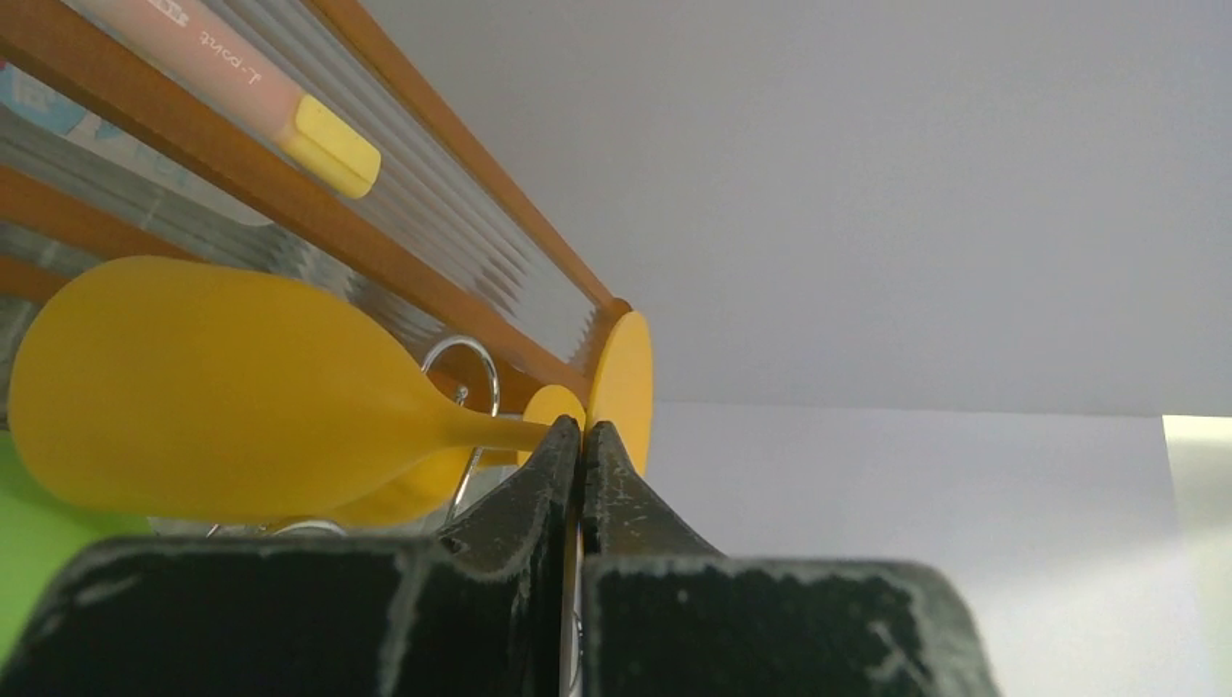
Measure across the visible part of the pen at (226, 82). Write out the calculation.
Actual span ~ 2.3 cm
Opposite edges: (210, 105), (252, 47)
Span in pixels = sqrt((252 - 210)**2 + (105 - 47)**2) = 72 px
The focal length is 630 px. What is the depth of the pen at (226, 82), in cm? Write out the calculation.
Distance from the camera = focal length * actual span / span in pixels = 630 * 2.3 / 72 = 20.1 cm
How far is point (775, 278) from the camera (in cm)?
63.8
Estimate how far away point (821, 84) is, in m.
0.429
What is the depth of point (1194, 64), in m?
0.370
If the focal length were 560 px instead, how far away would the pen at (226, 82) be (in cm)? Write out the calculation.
Distance from the camera = focal length * actual span / span in pixels = 560 * 2.3 / 72 = 17.9 cm
